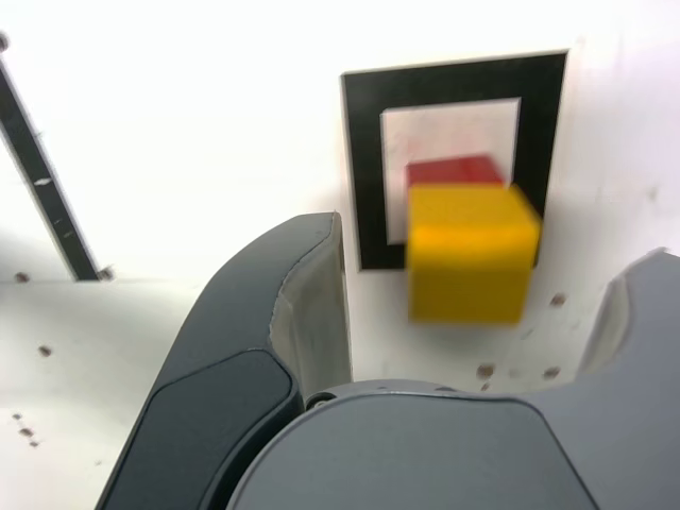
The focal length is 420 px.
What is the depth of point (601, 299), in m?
0.23
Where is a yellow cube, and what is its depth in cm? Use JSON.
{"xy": [473, 233], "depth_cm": 13.5}
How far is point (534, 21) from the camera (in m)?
0.17
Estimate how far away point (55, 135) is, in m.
0.22
